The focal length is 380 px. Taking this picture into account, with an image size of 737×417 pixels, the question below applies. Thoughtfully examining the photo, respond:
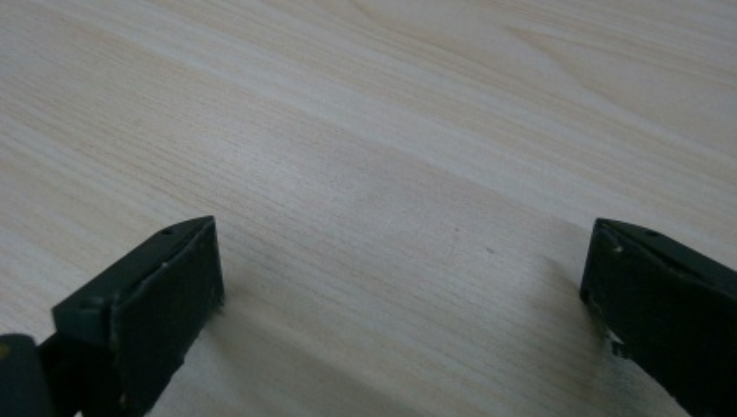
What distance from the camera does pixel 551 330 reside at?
0.340 ft

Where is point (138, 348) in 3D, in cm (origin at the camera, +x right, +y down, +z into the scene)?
(-3.8, 2.3, 6.2)

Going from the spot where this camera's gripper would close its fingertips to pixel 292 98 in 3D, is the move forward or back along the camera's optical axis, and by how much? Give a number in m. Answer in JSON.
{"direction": "forward", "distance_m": 0.021}

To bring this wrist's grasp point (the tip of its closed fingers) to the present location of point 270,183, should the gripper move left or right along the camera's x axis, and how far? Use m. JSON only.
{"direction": "left", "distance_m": 0.040}

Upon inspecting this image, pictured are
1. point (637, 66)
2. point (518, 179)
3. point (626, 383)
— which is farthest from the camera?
point (637, 66)

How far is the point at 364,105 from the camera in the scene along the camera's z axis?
132 millimetres

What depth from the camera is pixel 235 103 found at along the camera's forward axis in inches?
5.19

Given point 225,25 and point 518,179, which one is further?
point 225,25

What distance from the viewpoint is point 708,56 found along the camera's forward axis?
0.488ft

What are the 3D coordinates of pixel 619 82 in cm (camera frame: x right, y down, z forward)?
(9.4, -4.7, 13.9)

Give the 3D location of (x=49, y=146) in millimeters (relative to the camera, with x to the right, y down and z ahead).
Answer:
(-105, -21, 124)

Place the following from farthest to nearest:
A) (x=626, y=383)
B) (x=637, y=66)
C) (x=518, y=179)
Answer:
1. (x=637, y=66)
2. (x=518, y=179)
3. (x=626, y=383)

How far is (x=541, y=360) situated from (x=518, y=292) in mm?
18

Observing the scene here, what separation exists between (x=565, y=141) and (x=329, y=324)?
99 millimetres

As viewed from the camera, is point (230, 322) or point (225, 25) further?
point (225, 25)

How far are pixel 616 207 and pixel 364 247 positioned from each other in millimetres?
82

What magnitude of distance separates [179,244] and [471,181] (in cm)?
8.5

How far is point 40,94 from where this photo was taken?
5.23 inches

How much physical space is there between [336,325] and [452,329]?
0.103ft

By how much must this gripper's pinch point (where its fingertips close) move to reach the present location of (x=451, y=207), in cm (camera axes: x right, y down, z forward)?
(1.7, -0.9, 0.4)

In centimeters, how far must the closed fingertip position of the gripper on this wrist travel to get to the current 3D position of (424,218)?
1.0

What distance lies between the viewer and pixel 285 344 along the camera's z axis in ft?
0.328

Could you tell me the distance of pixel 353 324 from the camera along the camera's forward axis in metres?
0.102

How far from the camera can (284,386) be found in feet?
0.314

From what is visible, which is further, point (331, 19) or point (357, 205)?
point (331, 19)

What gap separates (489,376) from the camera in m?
0.097

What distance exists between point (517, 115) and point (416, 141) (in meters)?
0.037
